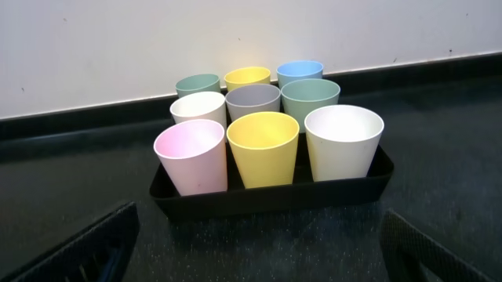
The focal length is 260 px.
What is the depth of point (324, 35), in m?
0.440
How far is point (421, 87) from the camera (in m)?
0.481
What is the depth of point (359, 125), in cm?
27.4
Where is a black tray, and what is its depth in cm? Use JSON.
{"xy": [274, 195], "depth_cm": 26.4}
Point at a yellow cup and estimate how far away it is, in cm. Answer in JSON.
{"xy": [263, 149], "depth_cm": 23.5}
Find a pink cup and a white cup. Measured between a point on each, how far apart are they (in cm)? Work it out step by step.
Pink cup: pixel (192, 157), depth ≈ 24.1 cm
White cup: pixel (343, 142), depth ≈ 23.3 cm
Offset across the image ≈ 14.1 cm
Depth offset = 24.1 - 23.3 = 0.8 cm
Straight-line distance = sqrt(offset across the image^2 + depth offset^2) = sqrt(14.1^2 + 0.8^2) = 14.1 cm
